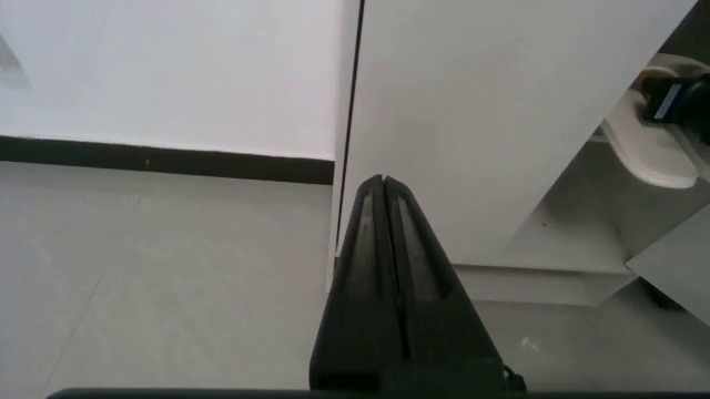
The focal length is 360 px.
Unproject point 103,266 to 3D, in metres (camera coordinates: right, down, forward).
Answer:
(-0.445, 0.113, 0.638)

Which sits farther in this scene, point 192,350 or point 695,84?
point 192,350

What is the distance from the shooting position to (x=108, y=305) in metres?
0.600

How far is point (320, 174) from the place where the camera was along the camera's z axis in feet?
2.508

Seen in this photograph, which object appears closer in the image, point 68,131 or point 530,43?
point 530,43

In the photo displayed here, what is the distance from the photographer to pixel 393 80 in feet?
1.055

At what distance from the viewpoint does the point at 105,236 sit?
67.2cm

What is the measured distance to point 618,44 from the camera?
29.7 cm

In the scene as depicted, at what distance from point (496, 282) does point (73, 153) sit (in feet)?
2.889

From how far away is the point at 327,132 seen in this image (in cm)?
69.5

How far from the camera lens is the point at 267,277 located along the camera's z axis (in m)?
0.658

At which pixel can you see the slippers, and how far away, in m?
[657, 155], 0.359 m

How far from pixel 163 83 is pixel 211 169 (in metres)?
0.192

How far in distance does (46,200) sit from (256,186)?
16.03 inches

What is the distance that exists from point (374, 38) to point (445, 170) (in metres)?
0.173

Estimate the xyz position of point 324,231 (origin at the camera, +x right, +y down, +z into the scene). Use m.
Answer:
(-0.057, 0.055, 0.718)

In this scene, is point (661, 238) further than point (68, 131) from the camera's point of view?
No

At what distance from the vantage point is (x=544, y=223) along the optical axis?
23.93 inches
